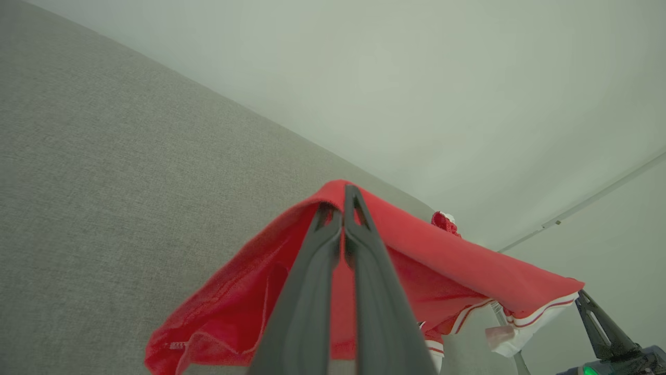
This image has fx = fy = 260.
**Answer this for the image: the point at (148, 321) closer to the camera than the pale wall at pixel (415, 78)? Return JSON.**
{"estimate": true}

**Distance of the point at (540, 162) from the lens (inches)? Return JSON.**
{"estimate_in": 36.8}

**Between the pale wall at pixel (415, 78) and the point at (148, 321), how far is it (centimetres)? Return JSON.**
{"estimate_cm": 67.7}

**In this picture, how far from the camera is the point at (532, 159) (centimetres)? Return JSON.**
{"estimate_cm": 91.5}

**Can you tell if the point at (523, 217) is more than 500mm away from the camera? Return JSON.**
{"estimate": true}

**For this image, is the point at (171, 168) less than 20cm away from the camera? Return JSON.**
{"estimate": false}

